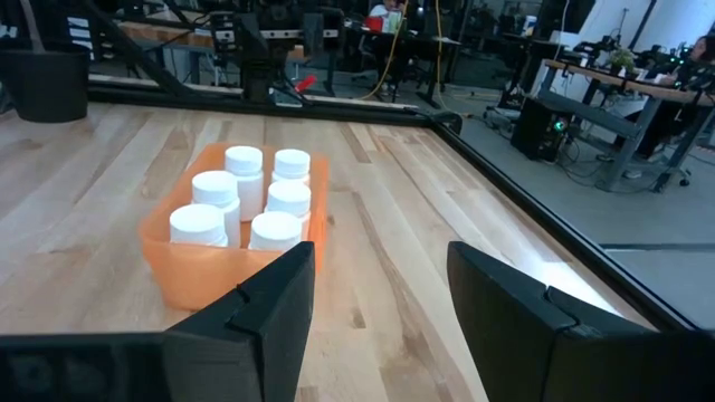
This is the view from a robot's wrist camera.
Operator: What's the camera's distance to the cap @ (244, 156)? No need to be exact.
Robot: 34 cm
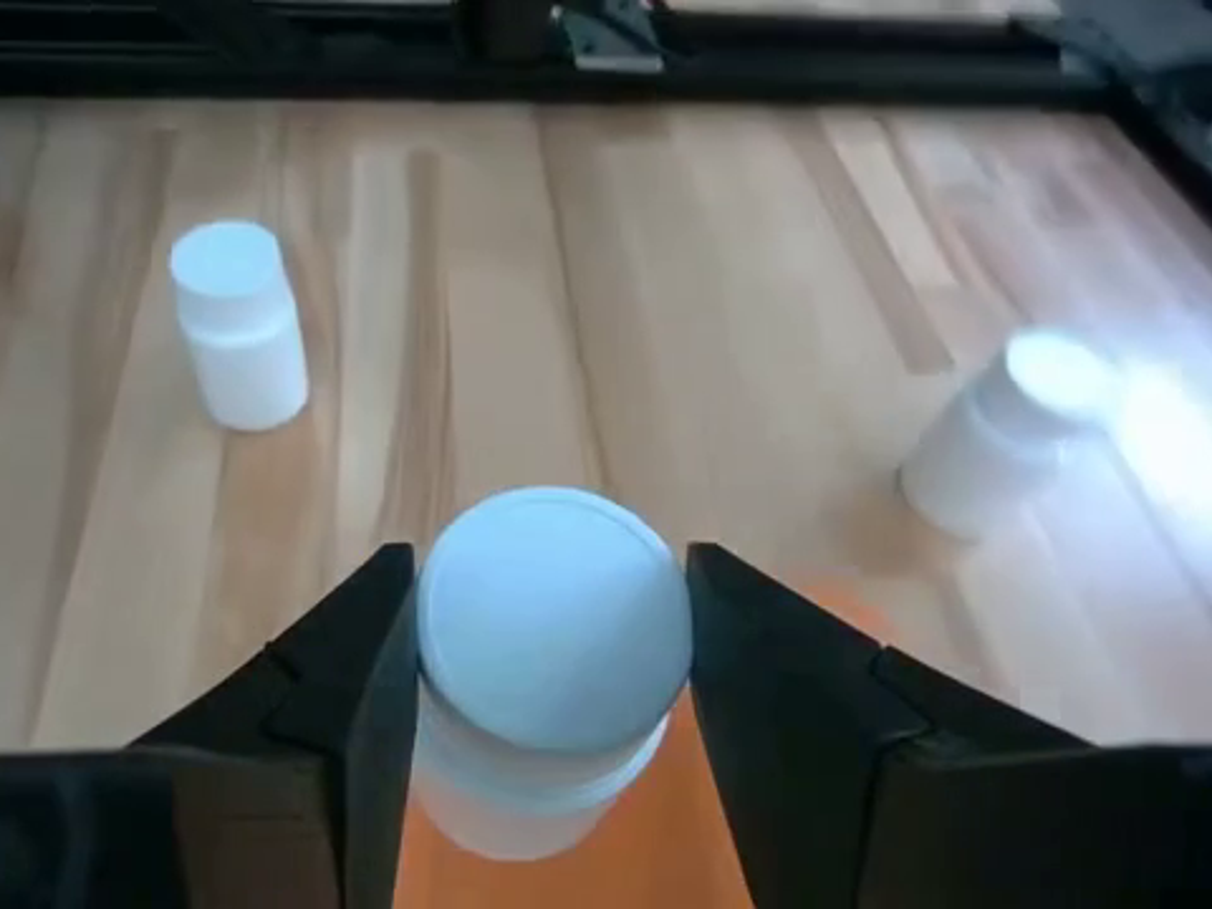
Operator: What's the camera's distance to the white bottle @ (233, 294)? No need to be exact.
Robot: 26 cm
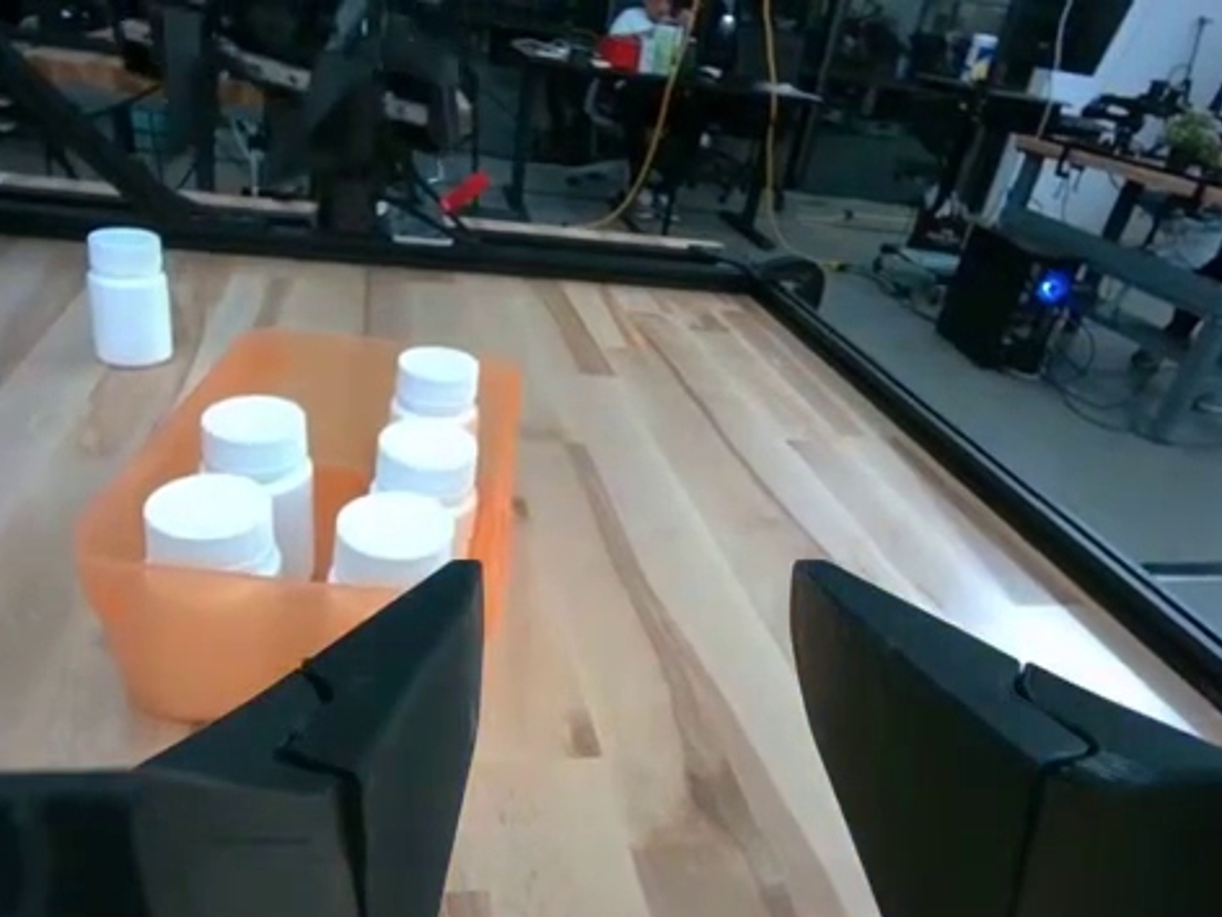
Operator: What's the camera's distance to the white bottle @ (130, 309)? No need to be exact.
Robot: 46 cm
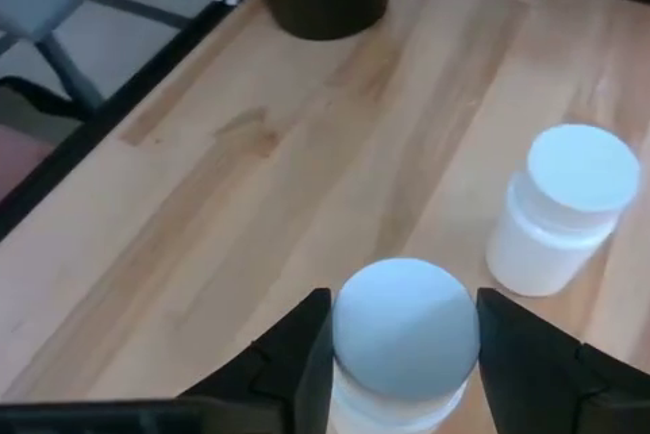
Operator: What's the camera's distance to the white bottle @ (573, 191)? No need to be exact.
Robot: 14 cm
